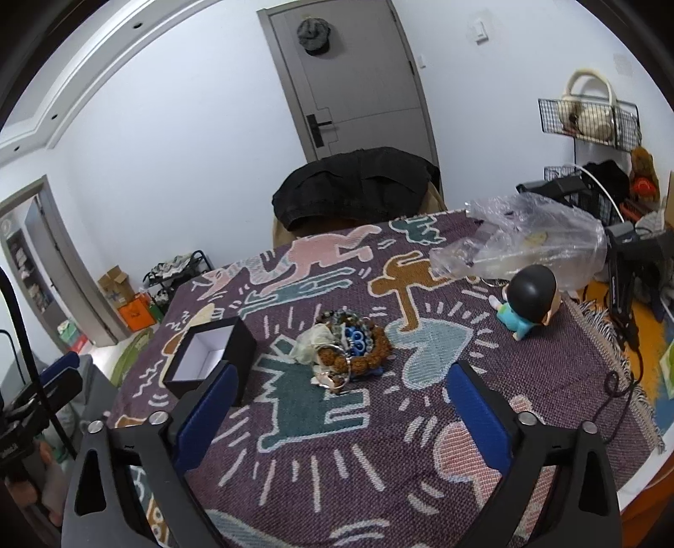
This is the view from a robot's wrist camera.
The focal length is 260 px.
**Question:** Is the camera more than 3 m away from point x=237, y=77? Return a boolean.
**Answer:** False

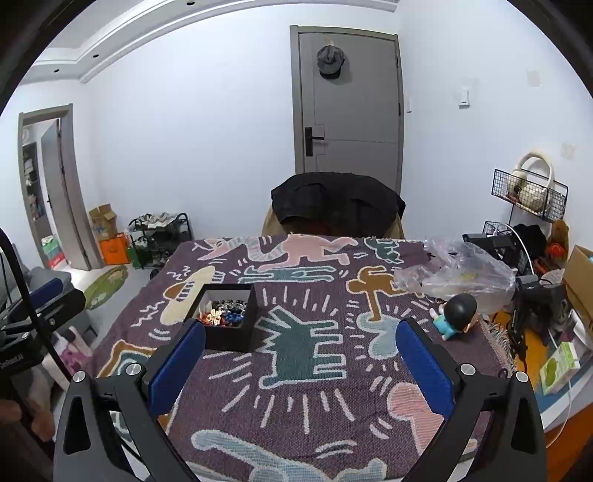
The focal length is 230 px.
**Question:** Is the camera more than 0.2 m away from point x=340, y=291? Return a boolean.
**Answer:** True

